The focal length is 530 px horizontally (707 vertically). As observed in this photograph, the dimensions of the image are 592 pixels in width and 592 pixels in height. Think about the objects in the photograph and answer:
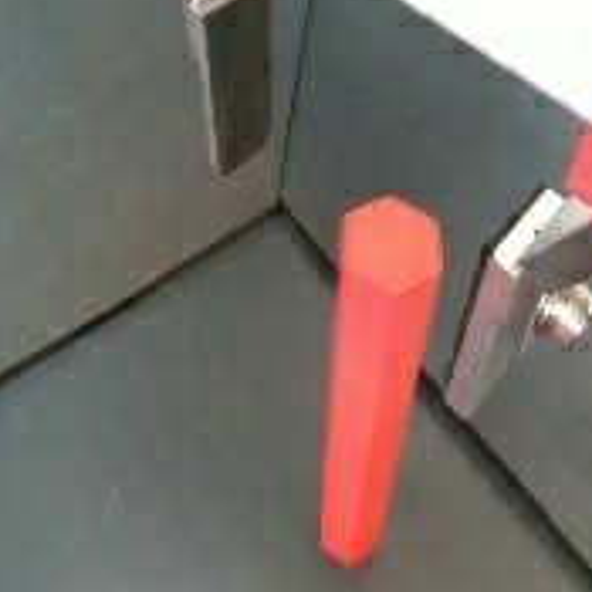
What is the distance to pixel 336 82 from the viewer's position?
0.377 m

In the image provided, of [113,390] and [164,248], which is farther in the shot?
[164,248]

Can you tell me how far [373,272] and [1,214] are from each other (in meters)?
0.250

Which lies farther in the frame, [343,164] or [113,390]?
[343,164]

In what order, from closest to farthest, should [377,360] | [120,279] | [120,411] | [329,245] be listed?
[377,360] < [120,411] < [120,279] < [329,245]

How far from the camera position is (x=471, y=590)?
0.830 feet

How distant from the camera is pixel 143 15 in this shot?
0.348 metres

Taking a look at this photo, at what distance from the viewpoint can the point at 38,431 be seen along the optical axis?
30.1cm

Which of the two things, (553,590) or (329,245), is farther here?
(329,245)

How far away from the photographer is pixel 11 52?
316 mm

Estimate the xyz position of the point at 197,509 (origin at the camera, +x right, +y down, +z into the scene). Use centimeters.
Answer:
(-5.2, 8.5, 27.6)

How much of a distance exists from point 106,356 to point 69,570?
0.337ft

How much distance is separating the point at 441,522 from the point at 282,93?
0.816 ft

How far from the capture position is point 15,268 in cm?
31.6

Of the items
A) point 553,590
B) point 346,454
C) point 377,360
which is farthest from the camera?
point 553,590

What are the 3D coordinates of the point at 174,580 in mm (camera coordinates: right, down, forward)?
(-60, 106, 255)

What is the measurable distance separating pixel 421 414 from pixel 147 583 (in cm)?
16.6

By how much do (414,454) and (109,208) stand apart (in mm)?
218

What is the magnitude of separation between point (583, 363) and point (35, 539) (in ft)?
0.946

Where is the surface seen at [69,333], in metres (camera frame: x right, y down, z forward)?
(-0.140, 0.018, 0.330)

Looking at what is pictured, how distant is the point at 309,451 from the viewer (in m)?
0.294

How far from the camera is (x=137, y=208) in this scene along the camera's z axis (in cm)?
34.7

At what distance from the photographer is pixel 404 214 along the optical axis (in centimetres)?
16.7
